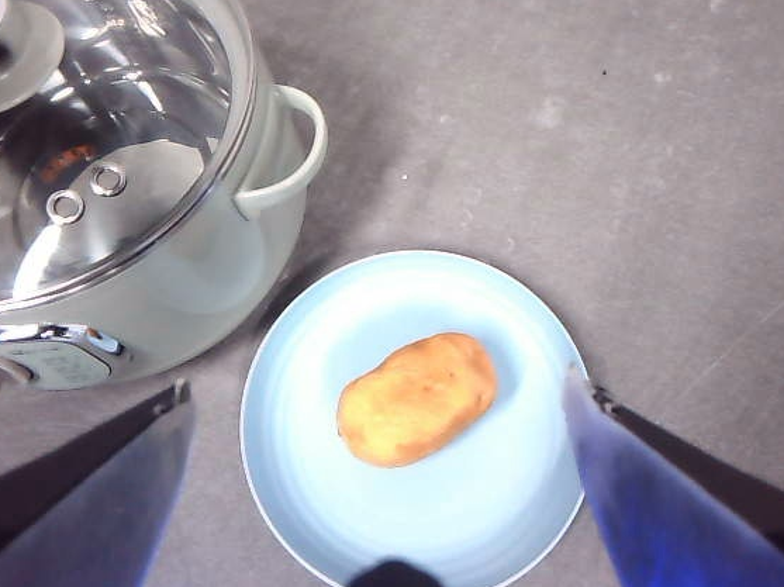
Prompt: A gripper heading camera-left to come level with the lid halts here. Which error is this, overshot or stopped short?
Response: stopped short

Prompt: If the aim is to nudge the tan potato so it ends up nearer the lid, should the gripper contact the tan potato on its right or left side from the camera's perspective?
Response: right

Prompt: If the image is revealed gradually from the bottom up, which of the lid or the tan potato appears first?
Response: the tan potato

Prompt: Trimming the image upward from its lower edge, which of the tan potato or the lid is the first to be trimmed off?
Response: the tan potato

